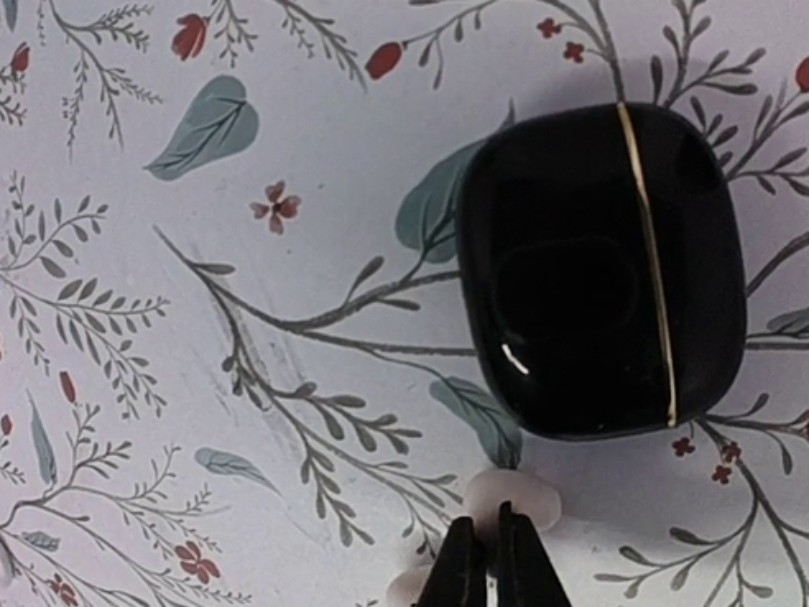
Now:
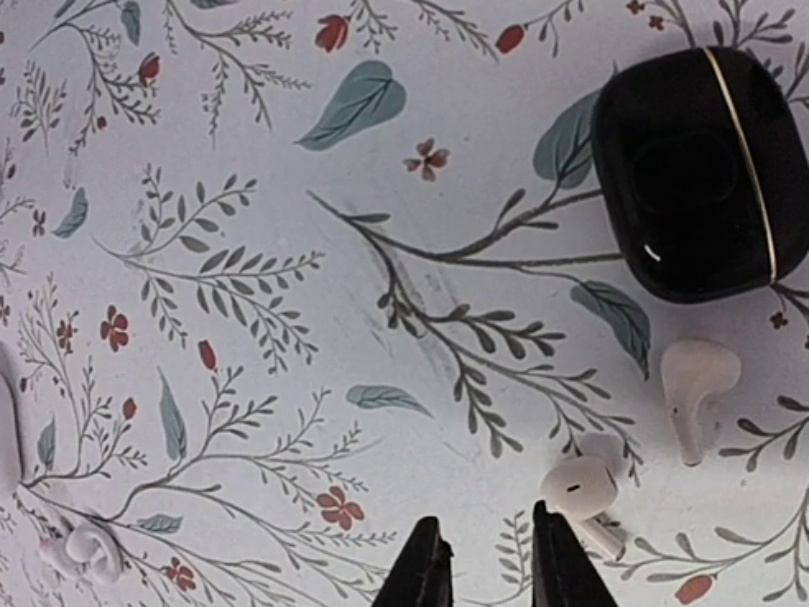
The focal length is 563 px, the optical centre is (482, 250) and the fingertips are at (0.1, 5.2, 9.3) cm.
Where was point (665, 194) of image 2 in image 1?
[538, 313]
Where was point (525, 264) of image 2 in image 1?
[379, 347]
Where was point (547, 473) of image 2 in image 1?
[400, 572]
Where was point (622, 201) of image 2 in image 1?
[486, 307]
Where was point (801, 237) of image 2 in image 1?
[719, 374]
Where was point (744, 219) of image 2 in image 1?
[637, 361]
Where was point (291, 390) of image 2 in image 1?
[144, 439]
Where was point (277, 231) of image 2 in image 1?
[125, 267]
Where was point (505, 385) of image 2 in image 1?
[354, 476]
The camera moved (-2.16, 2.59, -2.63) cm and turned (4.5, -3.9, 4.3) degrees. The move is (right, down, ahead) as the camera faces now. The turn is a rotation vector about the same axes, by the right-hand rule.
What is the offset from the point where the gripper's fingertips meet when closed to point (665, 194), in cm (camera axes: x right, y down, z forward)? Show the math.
Match in image 1: (538, 313)
Lens distortion: small
With the camera's turn undone = (538, 313) rotated by (-4.5, 3.9, -4.3) degrees = (584, 353)
Shift in y = 353 − 194 = 159 px
Pixels from centre = 353 − 250 = 103 px
Depth = (focal length × move down − pixels from centre × move ahead) ÷ shift = (563 × 2.59 − 103 × (-2.63)) ÷ 159 = (1458.17 − (-270.89)) ÷ 159 = 1729.06 ÷ 159 = 10.9 cm
Right of the camera ≈ 3.7 cm
Down from the camera ≈ -1.1 cm
Offset = (right, down, depth) − fingertips = (3.7, -1.1, 10.9) − (0.1, 5.2, 9.3) = (3.6, -6.3, 1.6) cm
If I closed now, would that point be between the fingertips? no
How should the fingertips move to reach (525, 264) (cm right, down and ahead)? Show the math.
Match in image 1: (379, 347)
Lens distortion: small
With the camera's turn undone = (379, 347) rotated by (-4.5, 3.9, -4.3) degrees = (426, 398)
Shift in y = 398 − 264 = 134 px
Pixels from centre = 398 − 250 = 148 px
Depth = (focal length × move down − pixels from centre × move ahead) ÷ shift = (563 × 2.59 − 148 × (-2.63)) ÷ 134 = (1458.17 − (-389.24)) ÷ 134 = 1847.41 ÷ 134 = 13.8 cm
Right of the camera = (x − centre x) × depth ÷ focal length = (525 − 482) × 13.8 ÷ 563 = 1.1 cm
Down from the camera = (y − centre y) × depth ÷ focal length = (264 − 250) × 13.8 ÷ 563 = 0.3 cm
Offset = (right, down, depth) − fingertips = (1.1, 0.3, 13.8) − (0.1, 5.2, 9.3) = (1.0, -4.9, 4.5) cm
If I closed now, would that point be between the fingertips? no
